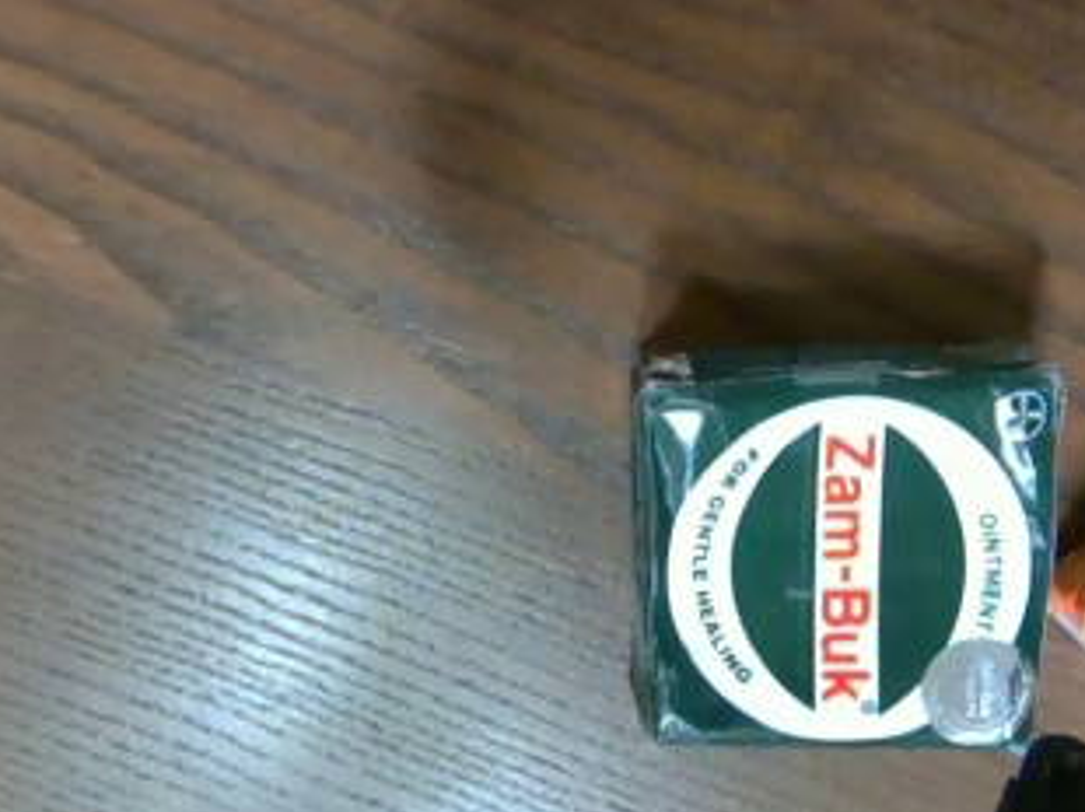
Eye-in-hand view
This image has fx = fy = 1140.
Input: Is the green Zam-Buk box seen at [841, 470] skinnier than 3 cm? (yes/no)
Output: No
Input: To be horizontally centred in the wrist-camera photo, does the green Zam-Buk box seen at [841, 470] need to move right or left?
Output: Left
